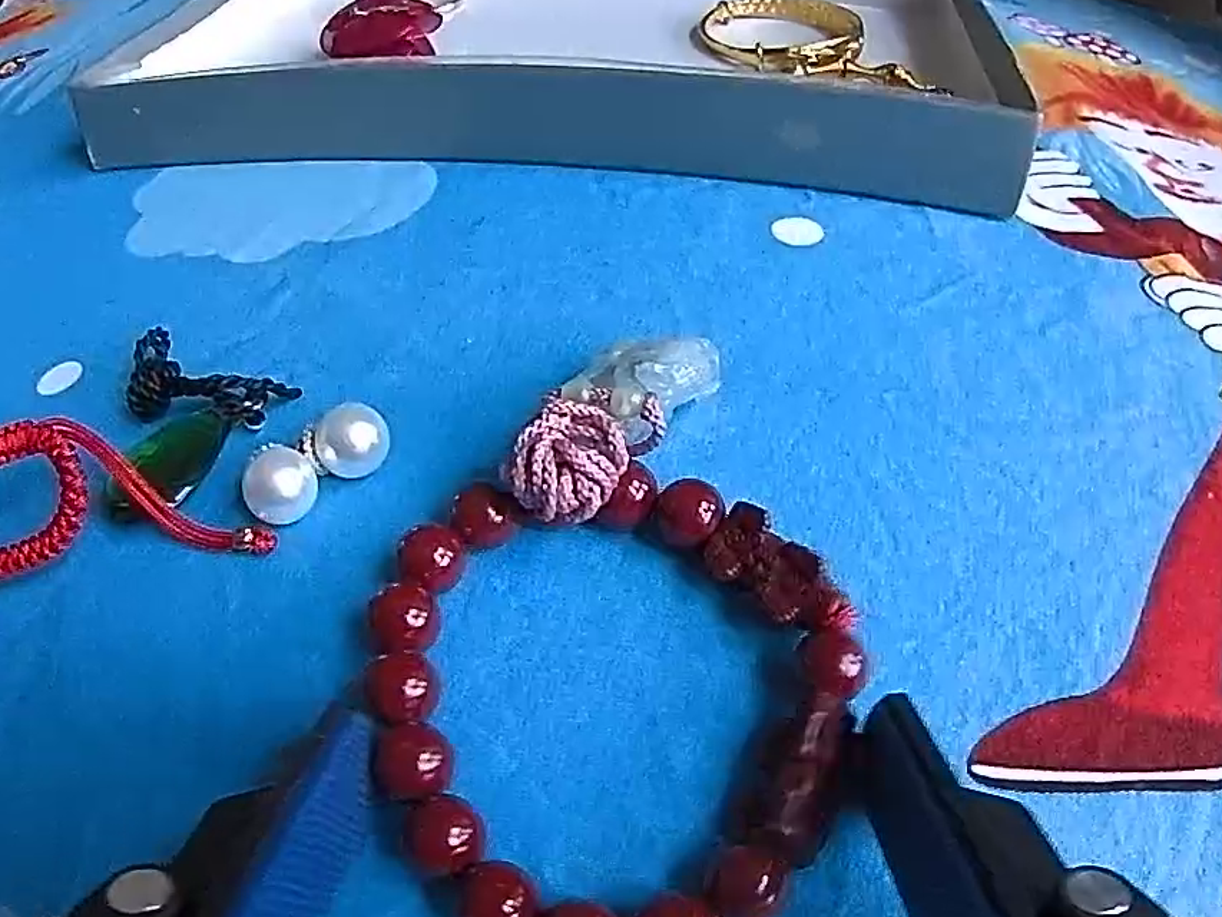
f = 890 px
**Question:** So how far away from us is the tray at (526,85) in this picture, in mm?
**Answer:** approximately 207 millimeters

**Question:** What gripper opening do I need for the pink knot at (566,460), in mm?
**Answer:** approximately 17 millimeters

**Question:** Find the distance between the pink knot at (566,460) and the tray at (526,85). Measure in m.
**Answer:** approximately 0.125 meters

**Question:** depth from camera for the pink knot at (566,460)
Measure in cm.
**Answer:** approximately 13.2 centimeters

